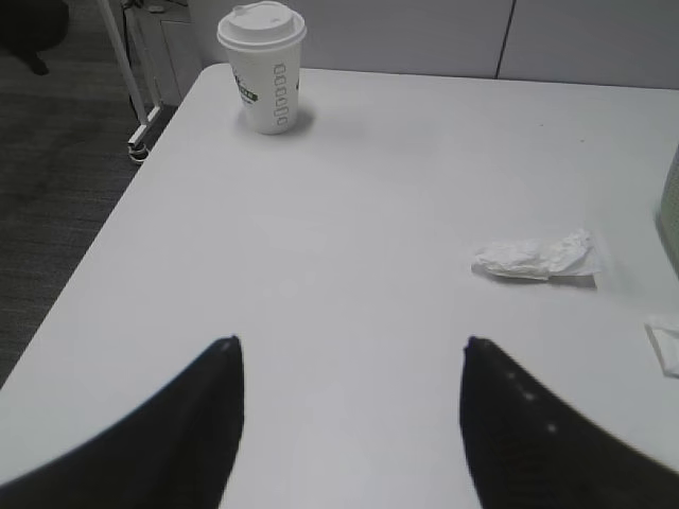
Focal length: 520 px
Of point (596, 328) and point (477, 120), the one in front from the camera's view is point (596, 328).
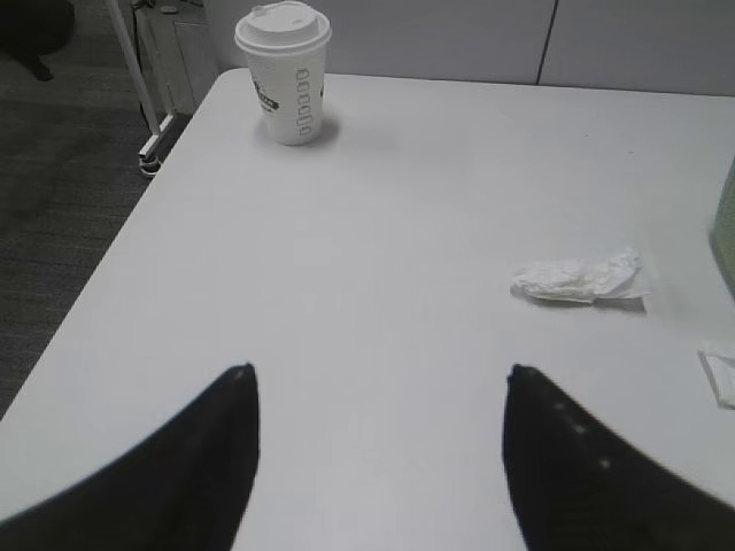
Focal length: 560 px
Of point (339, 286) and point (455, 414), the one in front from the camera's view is point (455, 414).
